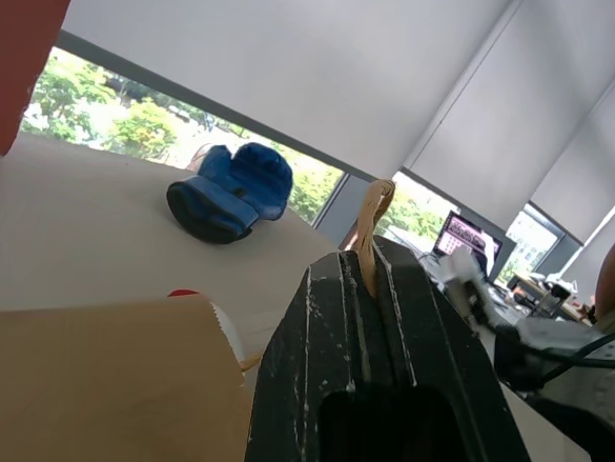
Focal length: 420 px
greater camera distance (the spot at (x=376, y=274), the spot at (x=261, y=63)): the spot at (x=261, y=63)
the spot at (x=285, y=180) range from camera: 72.4 centimeters
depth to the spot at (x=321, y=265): 8.0 centimeters
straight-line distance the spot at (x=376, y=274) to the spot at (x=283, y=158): 64.7 centimeters
